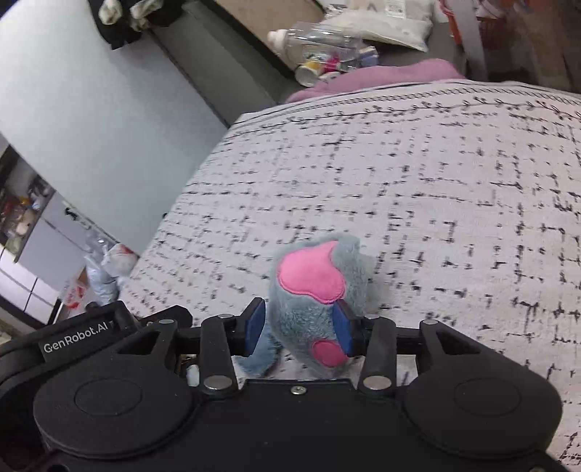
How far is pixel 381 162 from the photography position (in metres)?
0.28

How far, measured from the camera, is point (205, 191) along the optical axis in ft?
1.44

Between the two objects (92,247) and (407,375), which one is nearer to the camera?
(407,375)

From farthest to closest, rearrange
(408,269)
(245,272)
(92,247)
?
(92,247) > (245,272) > (408,269)

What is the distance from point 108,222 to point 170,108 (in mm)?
679

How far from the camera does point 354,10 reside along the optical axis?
0.53 metres

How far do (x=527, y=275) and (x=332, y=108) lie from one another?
345 mm

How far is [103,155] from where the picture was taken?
101.2 centimetres

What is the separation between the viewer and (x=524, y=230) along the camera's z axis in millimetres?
153

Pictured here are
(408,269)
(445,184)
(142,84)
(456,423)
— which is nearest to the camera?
(456,423)

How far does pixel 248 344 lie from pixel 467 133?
0.916 ft

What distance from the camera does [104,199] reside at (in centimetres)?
106.7

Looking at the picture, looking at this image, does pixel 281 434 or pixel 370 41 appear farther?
pixel 370 41

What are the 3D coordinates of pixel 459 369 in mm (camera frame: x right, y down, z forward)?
(41, 33, 55)

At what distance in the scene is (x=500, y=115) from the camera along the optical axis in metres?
0.21

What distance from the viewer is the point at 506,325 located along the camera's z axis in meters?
0.13

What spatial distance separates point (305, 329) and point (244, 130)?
0.45 metres

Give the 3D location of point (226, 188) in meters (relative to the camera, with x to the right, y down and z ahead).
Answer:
(-0.113, -0.081, 0.410)

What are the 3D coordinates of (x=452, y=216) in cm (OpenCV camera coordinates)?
(12.6, -1.9, 19.5)

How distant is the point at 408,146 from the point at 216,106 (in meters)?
1.42

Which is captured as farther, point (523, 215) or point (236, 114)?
point (236, 114)

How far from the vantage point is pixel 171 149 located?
4.206ft

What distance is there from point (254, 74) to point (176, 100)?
0.94 meters
